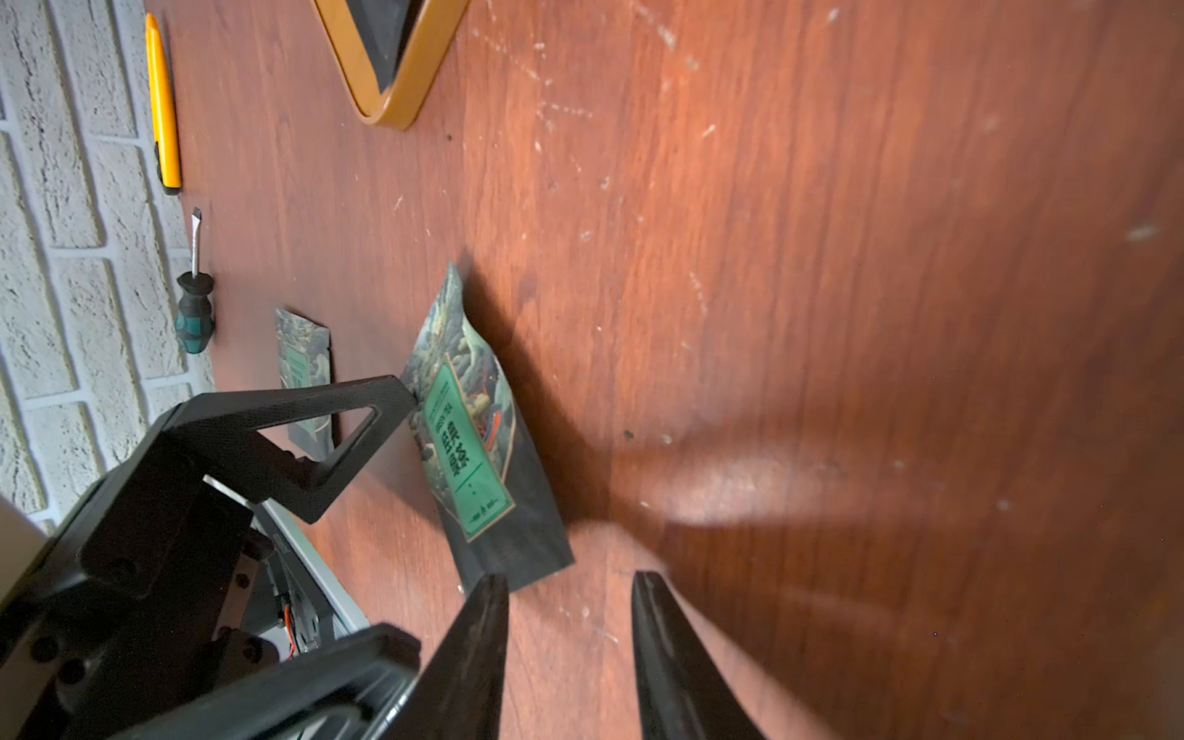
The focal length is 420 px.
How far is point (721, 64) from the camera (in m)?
0.075
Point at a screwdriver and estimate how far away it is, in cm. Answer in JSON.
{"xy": [195, 312], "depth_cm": 41.2}
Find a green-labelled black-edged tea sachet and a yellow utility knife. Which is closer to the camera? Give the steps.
Green-labelled black-edged tea sachet: pixel (483, 466), depth ~ 12.8 cm
Yellow utility knife: pixel (158, 68), depth ~ 36.7 cm
Depths: 12.8 < 36.7
Closer: green-labelled black-edged tea sachet
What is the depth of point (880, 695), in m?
0.074
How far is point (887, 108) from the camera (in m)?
0.061
